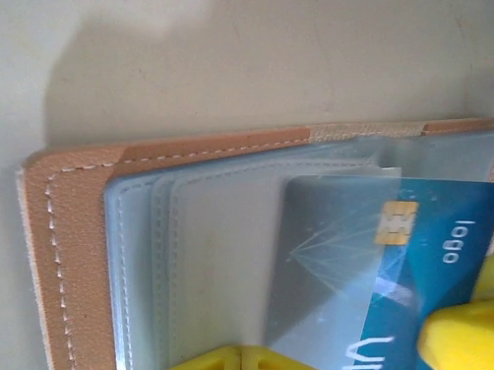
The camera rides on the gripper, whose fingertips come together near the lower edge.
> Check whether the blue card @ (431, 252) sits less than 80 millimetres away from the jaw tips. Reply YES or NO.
YES
